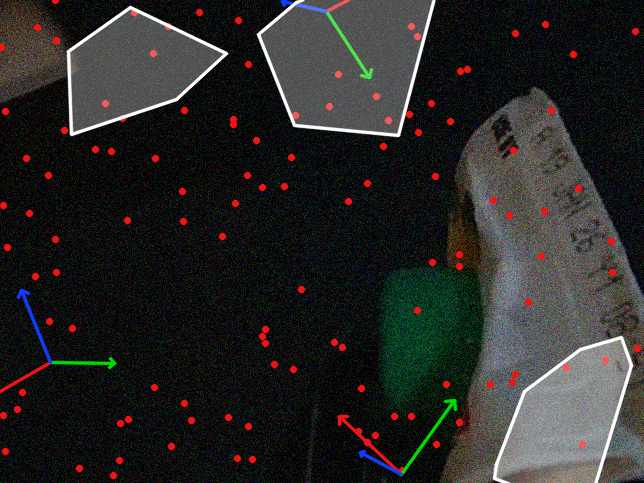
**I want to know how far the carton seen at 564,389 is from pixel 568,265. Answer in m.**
0.02 metres

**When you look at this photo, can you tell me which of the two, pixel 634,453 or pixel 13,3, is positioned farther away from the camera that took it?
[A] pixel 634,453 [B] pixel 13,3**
[B] pixel 13,3

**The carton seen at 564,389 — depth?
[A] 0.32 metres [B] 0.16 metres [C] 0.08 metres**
[C] 0.08 metres

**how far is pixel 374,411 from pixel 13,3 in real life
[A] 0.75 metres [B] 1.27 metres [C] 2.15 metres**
[A] 0.75 metres

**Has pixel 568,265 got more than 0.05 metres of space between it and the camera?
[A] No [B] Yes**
[B] Yes

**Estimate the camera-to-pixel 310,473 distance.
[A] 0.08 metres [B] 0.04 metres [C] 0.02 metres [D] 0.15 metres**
[A] 0.08 metres

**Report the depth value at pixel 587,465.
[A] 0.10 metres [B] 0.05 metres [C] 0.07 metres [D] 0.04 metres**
[C] 0.07 metres

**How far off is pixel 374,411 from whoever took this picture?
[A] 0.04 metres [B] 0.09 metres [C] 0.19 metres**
[B] 0.09 metres

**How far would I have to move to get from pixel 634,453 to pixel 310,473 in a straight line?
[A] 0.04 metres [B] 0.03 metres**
[B] 0.03 metres

